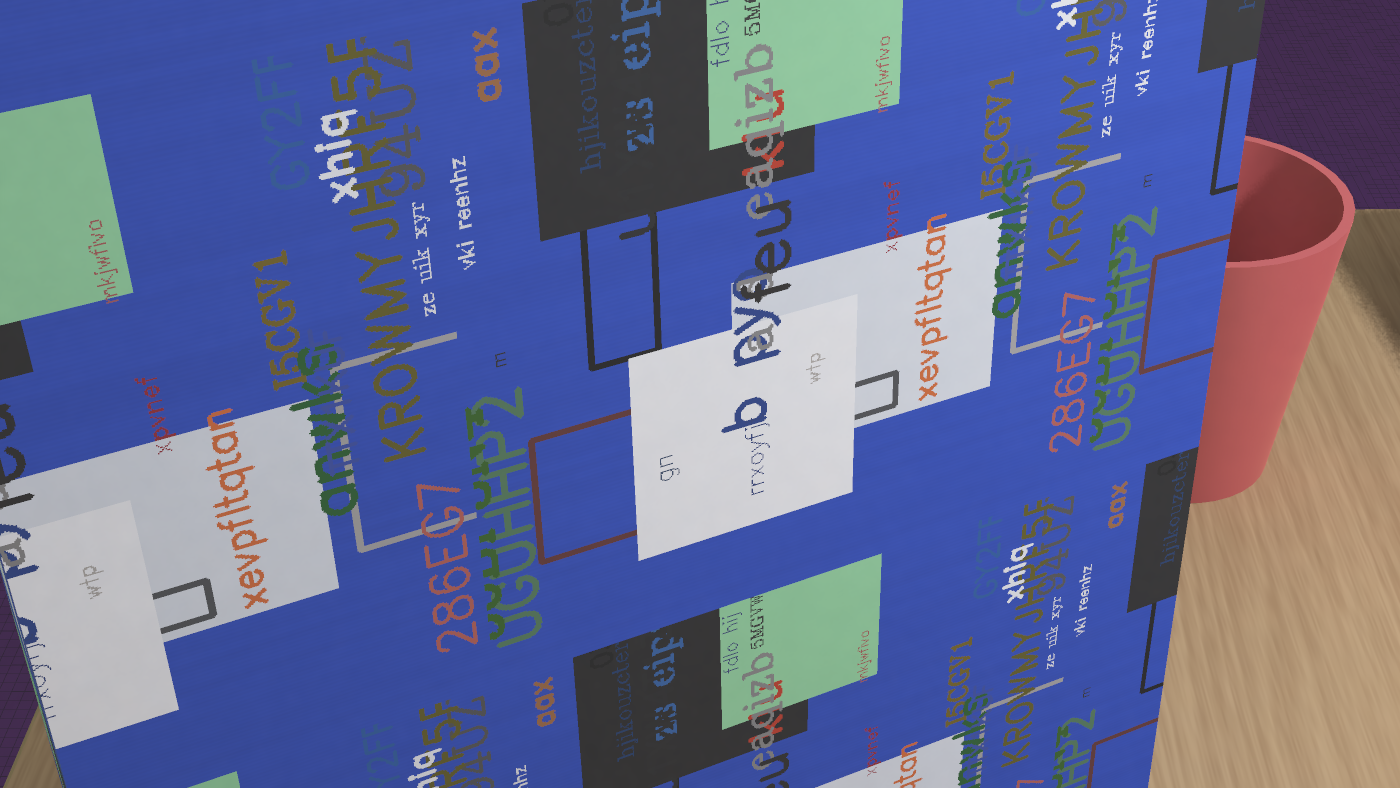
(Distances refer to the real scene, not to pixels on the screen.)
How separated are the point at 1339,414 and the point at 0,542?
479 mm

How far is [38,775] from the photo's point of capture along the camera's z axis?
1.666ft

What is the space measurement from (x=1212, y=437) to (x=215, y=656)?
37.3cm

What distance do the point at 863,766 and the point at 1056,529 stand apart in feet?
0.174

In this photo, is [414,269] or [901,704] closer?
[414,269]

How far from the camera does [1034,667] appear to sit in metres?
0.349

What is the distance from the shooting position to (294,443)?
256 mm

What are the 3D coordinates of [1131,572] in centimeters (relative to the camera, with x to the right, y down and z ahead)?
(7.6, 3.1, 34.7)

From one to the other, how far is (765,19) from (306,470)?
0.274 feet

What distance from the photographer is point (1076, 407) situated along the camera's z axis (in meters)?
0.319

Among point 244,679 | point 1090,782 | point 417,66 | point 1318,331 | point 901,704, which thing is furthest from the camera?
point 1318,331

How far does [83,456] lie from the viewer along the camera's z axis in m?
0.243

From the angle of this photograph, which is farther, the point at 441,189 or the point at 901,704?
the point at 901,704

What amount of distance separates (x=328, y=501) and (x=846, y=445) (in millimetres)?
81

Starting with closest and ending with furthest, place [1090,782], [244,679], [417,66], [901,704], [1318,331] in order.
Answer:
1. [417,66]
2. [244,679]
3. [901,704]
4. [1090,782]
5. [1318,331]

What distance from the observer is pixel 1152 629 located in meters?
0.359

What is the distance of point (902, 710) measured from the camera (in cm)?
33.9

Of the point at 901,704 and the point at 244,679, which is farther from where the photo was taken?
the point at 901,704

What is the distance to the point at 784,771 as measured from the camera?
33.3 centimetres

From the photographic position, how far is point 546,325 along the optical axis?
26.4 cm

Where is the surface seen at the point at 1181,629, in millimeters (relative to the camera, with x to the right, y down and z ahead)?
(132, 65, 544)

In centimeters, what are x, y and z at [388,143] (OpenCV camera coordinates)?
(-3.8, -3.0, 24.0)

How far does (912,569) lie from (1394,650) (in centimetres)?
26.6
